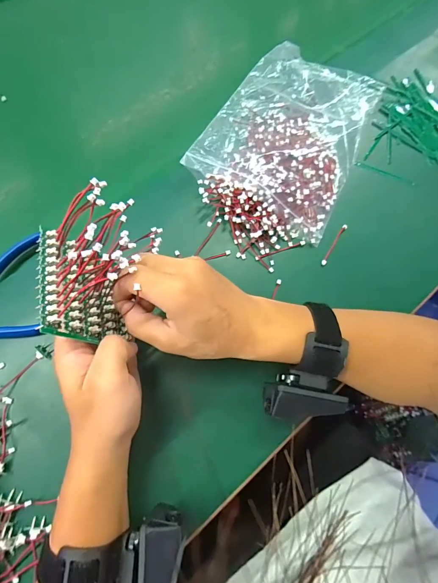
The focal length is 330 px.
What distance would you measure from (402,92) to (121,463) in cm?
54.0

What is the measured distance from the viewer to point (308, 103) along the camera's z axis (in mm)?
416

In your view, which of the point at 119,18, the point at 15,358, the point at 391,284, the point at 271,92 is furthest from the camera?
the point at 119,18

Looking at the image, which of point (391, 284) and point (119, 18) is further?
point (119, 18)

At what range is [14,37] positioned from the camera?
75.5 centimetres

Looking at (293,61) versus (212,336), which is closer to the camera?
(212,336)

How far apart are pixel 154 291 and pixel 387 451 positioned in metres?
0.755

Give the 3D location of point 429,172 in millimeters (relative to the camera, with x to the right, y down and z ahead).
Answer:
(258, -145, 407)

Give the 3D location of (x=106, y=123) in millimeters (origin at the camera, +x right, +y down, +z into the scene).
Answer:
(-332, -495, 978)

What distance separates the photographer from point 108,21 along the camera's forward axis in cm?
86.3

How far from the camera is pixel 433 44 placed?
0.480 meters

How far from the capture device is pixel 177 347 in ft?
0.829

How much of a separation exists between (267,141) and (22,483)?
41.7 cm

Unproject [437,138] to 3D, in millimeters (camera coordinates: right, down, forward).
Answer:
(276, -194, 420)

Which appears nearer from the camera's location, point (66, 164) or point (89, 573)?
point (89, 573)

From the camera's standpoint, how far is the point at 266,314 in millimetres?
268

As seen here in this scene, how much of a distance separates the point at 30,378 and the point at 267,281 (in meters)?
0.249

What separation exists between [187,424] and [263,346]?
0.114 meters

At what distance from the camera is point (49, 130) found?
0.889 m

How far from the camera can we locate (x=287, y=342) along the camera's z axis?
0.854 feet

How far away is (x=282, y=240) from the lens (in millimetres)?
364

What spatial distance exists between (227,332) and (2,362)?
219 mm

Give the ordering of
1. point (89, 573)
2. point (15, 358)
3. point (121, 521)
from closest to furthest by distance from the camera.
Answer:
point (89, 573)
point (121, 521)
point (15, 358)
